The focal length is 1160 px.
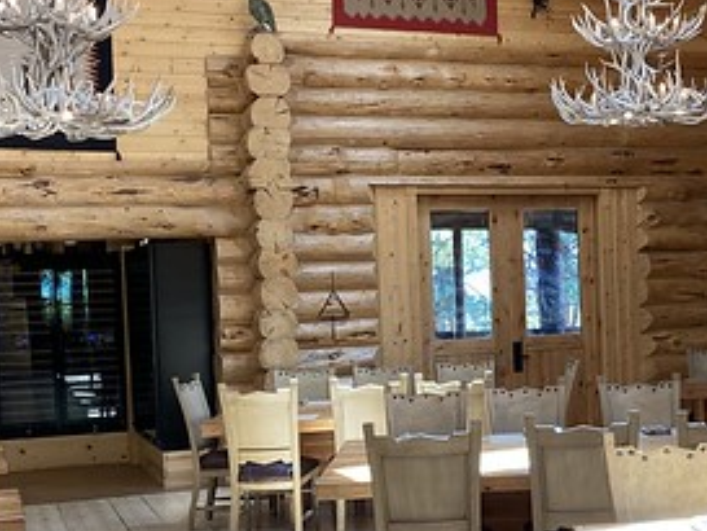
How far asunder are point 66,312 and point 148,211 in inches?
87.2

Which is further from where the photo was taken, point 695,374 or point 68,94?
point 695,374

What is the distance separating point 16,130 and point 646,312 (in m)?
6.12

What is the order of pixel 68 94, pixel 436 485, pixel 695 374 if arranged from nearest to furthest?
1. pixel 436 485
2. pixel 68 94
3. pixel 695 374

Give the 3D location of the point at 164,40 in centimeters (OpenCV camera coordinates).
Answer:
(-152, -184, 1000)

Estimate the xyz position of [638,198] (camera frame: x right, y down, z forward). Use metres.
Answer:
(2.77, -0.66, 11.08)

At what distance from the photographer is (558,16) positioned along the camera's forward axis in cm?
1084

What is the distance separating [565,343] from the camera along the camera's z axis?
1097 cm

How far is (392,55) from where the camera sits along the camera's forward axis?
10.5 metres

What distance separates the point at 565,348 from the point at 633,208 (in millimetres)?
1524

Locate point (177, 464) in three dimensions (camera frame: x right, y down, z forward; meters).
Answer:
(-1.44, 1.66, 9.86)

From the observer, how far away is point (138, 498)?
9.46 metres

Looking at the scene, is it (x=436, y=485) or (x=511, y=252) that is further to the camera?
(x=511, y=252)

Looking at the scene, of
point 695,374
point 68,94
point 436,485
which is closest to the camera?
point 436,485

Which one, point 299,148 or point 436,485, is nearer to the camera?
point 436,485

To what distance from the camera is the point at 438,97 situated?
10586mm

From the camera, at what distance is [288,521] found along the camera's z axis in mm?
8173

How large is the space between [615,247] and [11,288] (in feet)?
18.8

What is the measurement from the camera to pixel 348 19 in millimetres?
10402

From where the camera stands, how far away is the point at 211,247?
33.6 ft

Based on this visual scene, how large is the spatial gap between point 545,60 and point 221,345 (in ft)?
13.0

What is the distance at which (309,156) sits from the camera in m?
10.3

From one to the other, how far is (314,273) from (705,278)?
3897mm
